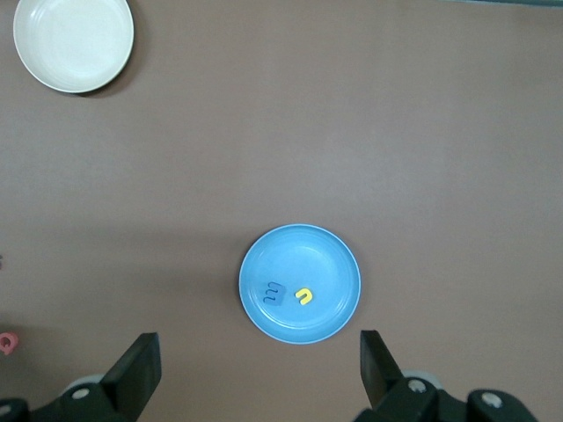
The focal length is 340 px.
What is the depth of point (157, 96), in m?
0.571
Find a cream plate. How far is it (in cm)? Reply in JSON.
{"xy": [73, 43], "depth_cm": 56.7}
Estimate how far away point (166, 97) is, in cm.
57.1
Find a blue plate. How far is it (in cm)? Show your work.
Location: (300, 281)
Edges: (239, 283), (360, 283)
Size in the image = 360 − 239 = 121 px
Actual size ≈ 19.6 cm
Depth = focal length × actual size ÷ size in the image = 340 × 19.6 ÷ 121 = 55.1 cm
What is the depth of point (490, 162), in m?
0.556
